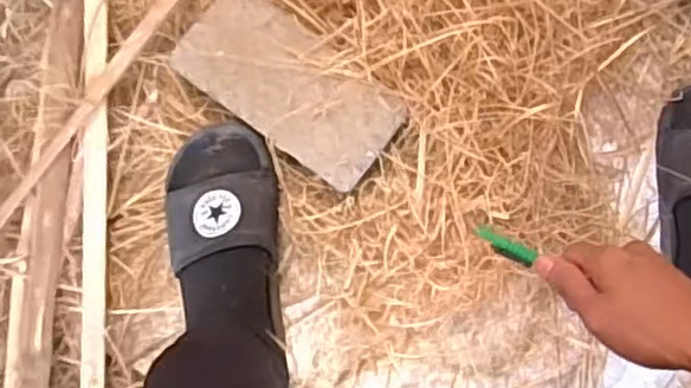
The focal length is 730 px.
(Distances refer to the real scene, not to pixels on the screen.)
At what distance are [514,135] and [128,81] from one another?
0.389 meters

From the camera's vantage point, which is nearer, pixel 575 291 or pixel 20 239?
pixel 575 291

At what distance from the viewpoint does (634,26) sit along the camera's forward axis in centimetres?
70.6

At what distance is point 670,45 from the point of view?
0.707 metres

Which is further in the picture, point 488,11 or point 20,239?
point 20,239

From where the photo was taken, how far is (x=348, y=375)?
75.3 cm

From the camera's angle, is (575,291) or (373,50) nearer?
(575,291)

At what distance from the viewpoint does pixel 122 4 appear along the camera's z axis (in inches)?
30.06

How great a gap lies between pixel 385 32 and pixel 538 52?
0.496ft

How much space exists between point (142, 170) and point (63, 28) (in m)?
0.155

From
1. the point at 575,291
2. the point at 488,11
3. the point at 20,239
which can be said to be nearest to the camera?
the point at 575,291

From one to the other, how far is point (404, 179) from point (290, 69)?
15.2cm

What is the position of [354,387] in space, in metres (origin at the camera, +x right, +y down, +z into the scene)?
(0.013, 0.190, 0.753)

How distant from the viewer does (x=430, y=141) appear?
0.707 metres

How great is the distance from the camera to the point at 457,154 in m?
0.699

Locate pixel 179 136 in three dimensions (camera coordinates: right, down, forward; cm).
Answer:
(-16.1, -5.9, 76.4)

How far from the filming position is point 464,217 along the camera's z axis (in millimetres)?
696

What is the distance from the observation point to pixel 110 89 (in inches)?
29.74

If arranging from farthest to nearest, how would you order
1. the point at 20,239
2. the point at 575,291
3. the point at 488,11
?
1. the point at 20,239
2. the point at 488,11
3. the point at 575,291

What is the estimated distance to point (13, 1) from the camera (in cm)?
75.0

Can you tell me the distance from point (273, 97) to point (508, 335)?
330 mm

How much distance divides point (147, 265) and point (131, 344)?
7.6 centimetres

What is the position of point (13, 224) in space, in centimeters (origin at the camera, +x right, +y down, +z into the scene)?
(-31.4, 2.5, 78.1)
